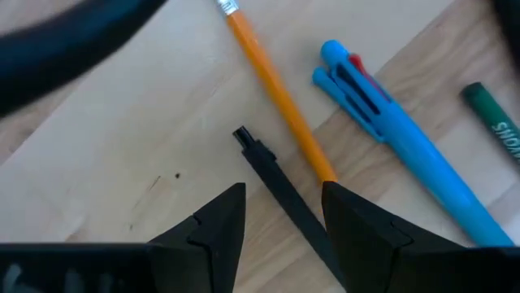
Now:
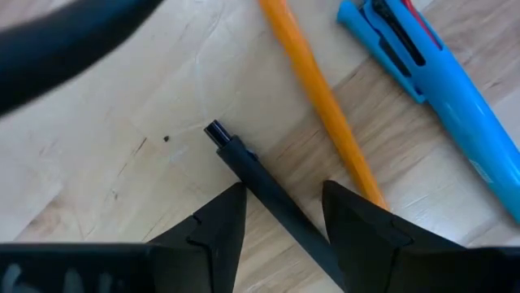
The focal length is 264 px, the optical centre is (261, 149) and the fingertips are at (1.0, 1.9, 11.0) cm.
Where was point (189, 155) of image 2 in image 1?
[196, 189]
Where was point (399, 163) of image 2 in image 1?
[371, 191]
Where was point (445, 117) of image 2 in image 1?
[401, 152]
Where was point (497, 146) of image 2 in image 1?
[442, 175]
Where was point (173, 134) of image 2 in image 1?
[183, 172]
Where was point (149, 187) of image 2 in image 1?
[161, 217]
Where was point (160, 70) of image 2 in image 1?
[174, 124]
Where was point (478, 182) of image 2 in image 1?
[435, 206]
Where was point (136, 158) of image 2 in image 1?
[150, 193]
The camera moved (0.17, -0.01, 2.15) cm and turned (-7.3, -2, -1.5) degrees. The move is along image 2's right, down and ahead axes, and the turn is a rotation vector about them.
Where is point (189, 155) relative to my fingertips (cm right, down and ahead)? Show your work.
In image 1: (196, 189)
Lens distortion: small
With the camera's turn undone = (196, 189) rotated by (7.3, 2, 1.5) degrees = (206, 153)
Shift in x = 206 − 189 = 17 px
Pixels from centre = 206 − 261 = -55 px
Depth = (focal length × move right − pixels from centre × move ahead) / shift = (264 × 0.17 − (-55) × 2.15) / 17 = (44.88 − (-118.25)) / 17 = 163.13 / 17 = 9.6 cm
Right of the camera = (x − centre x) × depth / focal length = (189 − 261) × 9.6 / 264 = -2.6 cm
Down from the camera = (y − centre y) × depth / focal length = (155 − 149) × 9.6 / 264 = 0.2 cm
Offset = (right, down, depth) − fingertips = (-2.6, 0.2, 9.6) − (1.0, 1.9, 11.0) = (-3.6, -1.7, -1.4) cm
Would closing now pinch that exact spot? no
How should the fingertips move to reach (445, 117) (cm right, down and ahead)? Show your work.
In image 1: (401, 152)
Lens distortion: small
With the camera's turn undone = (401, 152) rotated by (7.3, 2, 1.5) degrees = (414, 122)
Shift in x = 414 − 445 = -31 px
Pixels from centre = 414 − 261 = 153 px
Depth = (focal length × move right − pixels from centre × move ahead) / shift = (264 × 0.17 − 153 × 2.15) / (-31) = (44.88 − 328.95) / (-31) = -284.07 / (-31) = 9.2 cm
Right of the camera = (x − centre x) × depth / focal length = (445 − 261) × 9.2 / 264 = 6.4 cm
Down from the camera = (y − centre y) × depth / focal length = (117 − 149) × 9.2 / 264 = -1.1 cm
Offset = (right, down, depth) − fingertips = (6.4, -1.1, 9.2) − (1.0, 1.9, 11.0) = (5.4, -3.0, -1.8) cm
Would closing now pinch that exact spot? no
